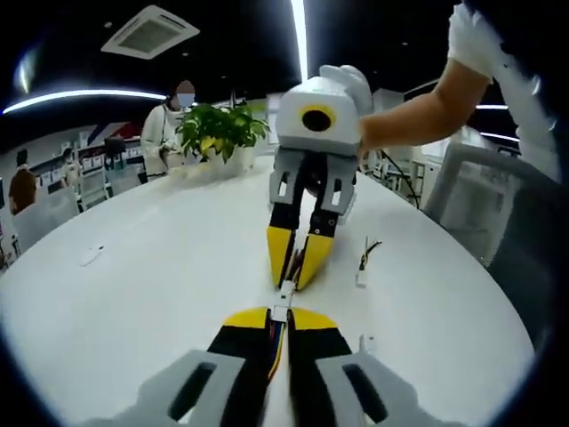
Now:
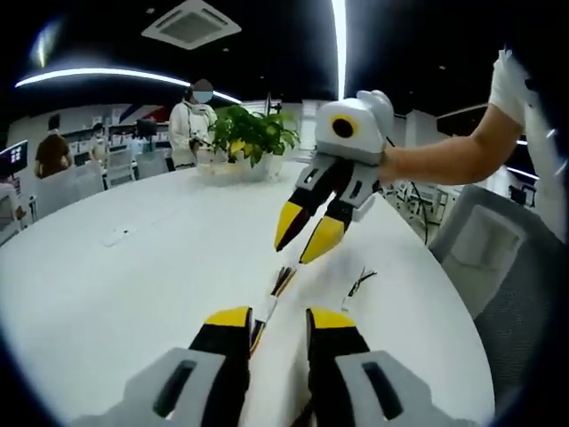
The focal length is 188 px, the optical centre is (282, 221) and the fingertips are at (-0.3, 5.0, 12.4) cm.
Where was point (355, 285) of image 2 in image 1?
[363, 258]
